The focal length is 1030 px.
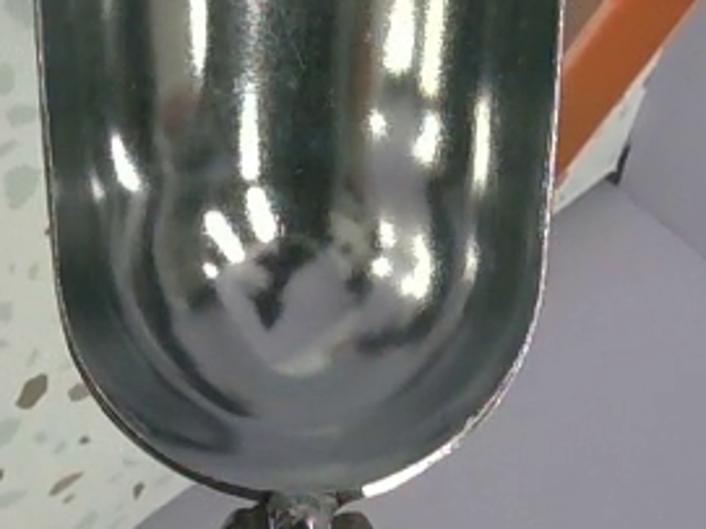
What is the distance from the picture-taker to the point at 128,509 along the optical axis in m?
0.604

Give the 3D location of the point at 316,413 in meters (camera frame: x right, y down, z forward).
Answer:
(-0.005, 0.018, 0.126)

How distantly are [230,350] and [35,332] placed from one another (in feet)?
1.066

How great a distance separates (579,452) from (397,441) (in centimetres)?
64.0

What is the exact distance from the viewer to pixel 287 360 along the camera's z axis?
4.99 inches

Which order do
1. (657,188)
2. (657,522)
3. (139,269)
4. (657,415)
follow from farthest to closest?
1. (657,188)
2. (657,415)
3. (657,522)
4. (139,269)

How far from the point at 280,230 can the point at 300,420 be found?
23 millimetres

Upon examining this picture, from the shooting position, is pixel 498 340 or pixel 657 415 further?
pixel 657 415

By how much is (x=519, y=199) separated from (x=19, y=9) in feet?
0.774

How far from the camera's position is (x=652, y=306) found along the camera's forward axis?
814 mm

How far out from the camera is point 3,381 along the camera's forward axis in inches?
17.03

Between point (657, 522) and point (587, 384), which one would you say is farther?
point (587, 384)

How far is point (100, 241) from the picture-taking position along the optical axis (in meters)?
0.123

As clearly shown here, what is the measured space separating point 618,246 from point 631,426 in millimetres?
164

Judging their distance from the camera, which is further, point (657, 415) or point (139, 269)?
point (657, 415)

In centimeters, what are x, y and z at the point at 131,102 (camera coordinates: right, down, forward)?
(-2.6, -1.9, 12.3)

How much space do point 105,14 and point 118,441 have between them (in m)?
0.448

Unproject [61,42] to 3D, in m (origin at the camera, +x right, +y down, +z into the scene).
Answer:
(-0.034, -0.025, 0.120)

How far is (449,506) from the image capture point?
2.305 feet

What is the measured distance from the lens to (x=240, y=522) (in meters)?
0.126

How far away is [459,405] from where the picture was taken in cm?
12.7

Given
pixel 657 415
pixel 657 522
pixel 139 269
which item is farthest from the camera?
pixel 657 415

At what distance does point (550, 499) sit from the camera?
0.711 meters
